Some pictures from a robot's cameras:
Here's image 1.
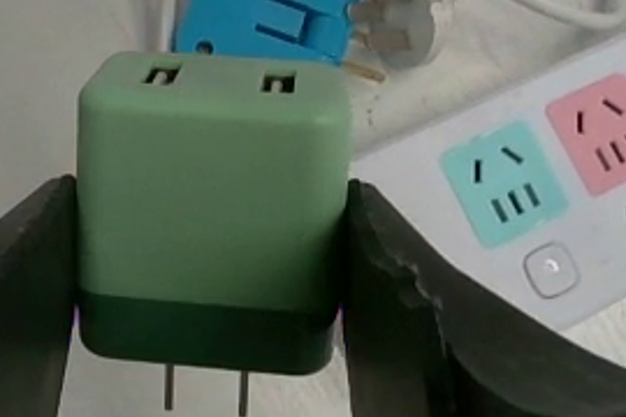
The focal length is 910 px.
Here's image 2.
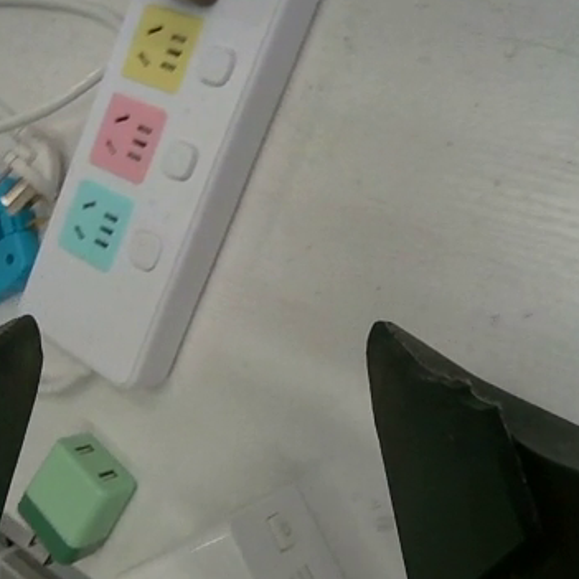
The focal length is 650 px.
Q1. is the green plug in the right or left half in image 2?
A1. left

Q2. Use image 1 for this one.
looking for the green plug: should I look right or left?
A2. left

